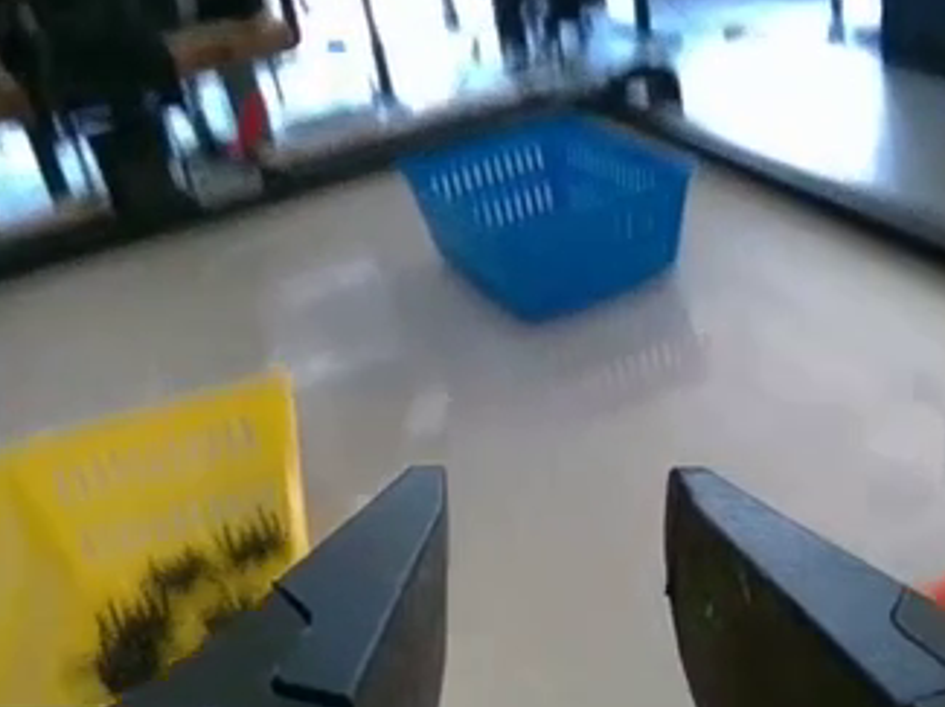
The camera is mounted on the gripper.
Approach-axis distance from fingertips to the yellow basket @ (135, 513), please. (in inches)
Estimated 8.5 inches.
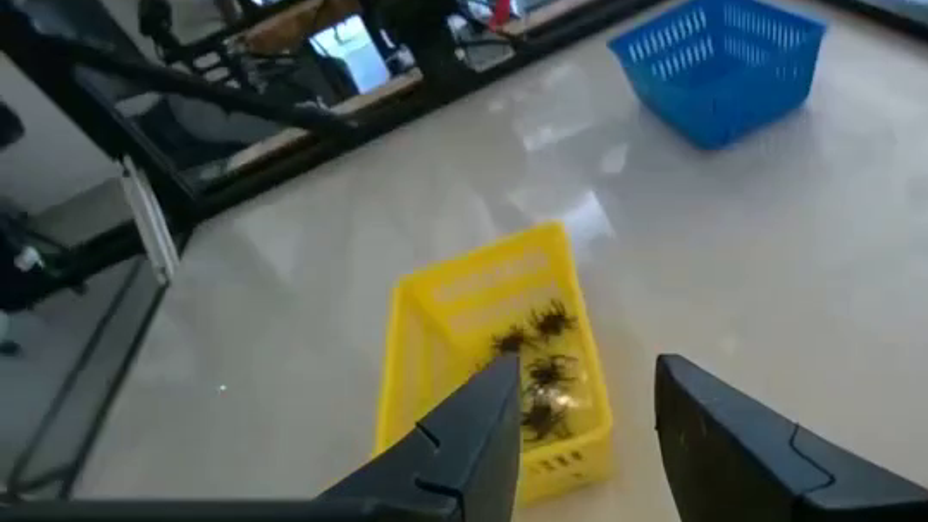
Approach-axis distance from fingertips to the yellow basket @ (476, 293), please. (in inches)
Estimated 9.2 inches.
